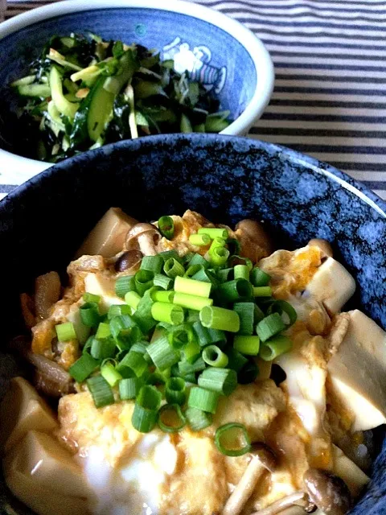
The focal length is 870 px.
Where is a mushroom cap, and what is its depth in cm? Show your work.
Location: (264, 455)
Edges: (254, 443), (275, 468)
Size in the image = sqrt((275 - 254)^2 + (468 - 443)^2) = 33 px
True size: about 1.2 cm
Distance from the camera = focal length * true size / size in the image = 870 * 1.2 / 33 = 31.6 cm
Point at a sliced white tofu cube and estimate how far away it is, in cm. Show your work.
Location: (331, 285)
Edges: (328, 257), (334, 313)
Size in the image = sqrt((334 - 328)^2 + (313 - 257)^2) = 56 px
True size: about 2.3 cm
Distance from the camera = focal length * true size / size in the image = 870 * 2.3 / 56 = 35.7 cm
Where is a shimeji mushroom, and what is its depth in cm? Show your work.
Location: (315, 496)
Edges: (252, 513), (348, 489)
Size in the image = sqrt((348 - 252)^2 + (513 - 489)^2) = 99 px
True size: about 3.4 cm
Distance from the camera = focal length * true size / size in the image = 870 * 3.4 / 99 = 29.9 cm
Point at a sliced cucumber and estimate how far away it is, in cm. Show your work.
Location: (59, 95)
Edges: (51, 68), (70, 117)
Size in the image = sqrt((70 - 51)^2 + (117 - 68)^2) = 53 px
True size: about 3.0 cm
Distance from the camera = focal length * true size / size in the image = 870 * 3.0 / 53 = 49.2 cm
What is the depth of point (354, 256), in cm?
36.7
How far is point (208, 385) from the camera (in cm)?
31.0
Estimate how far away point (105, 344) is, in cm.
32.8
